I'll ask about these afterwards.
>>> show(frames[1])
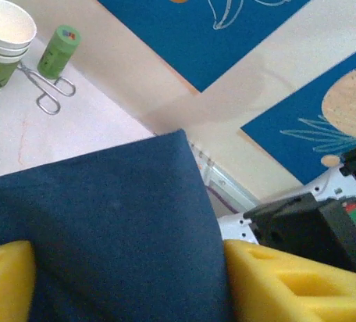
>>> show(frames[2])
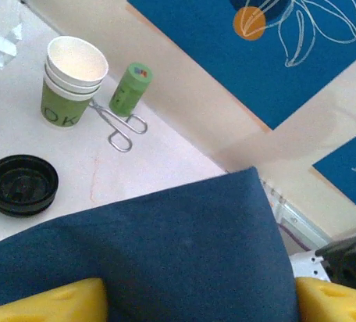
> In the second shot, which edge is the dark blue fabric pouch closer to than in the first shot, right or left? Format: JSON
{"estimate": "right"}
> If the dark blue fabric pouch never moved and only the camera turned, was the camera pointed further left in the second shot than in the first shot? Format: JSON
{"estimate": "yes"}
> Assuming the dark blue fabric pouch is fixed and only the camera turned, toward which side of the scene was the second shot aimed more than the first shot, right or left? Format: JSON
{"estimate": "left"}
